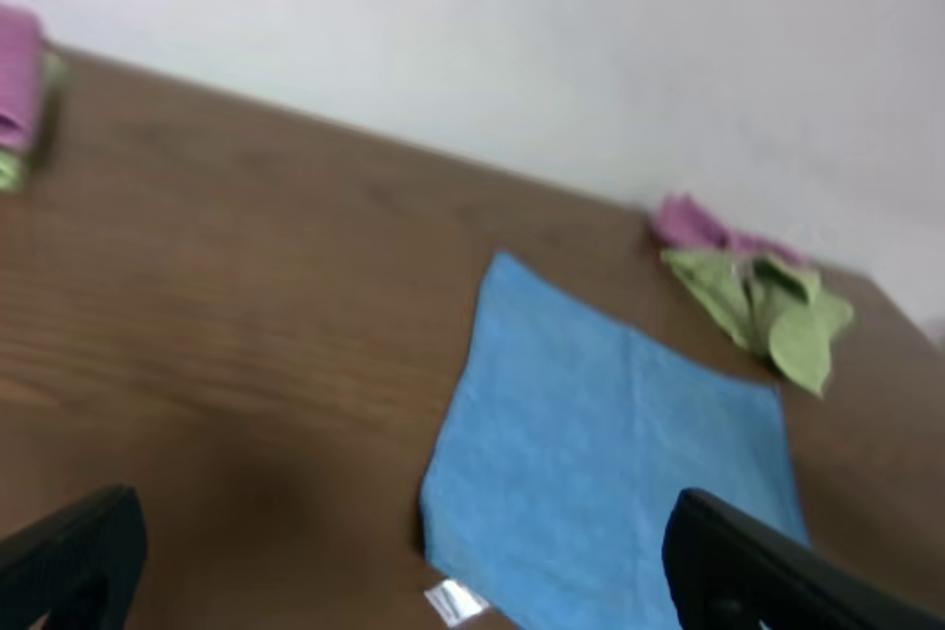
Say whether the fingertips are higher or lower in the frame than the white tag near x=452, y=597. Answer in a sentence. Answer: The fingertips are higher in the frame.
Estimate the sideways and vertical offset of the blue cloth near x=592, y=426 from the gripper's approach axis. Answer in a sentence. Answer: It's 14.7 centimeters right and 19.3 centimeters down in the gripper's frame.
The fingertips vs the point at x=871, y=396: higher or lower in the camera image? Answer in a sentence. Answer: In the camera image, the fingertips appear lower than the point at x=871, y=396.
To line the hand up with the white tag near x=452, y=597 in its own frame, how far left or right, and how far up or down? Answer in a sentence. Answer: The in-plane displacement from the gripper axis to the white tag near x=452, y=597 amounts to 2.9 centimeters right and 19.6 centimeters down.
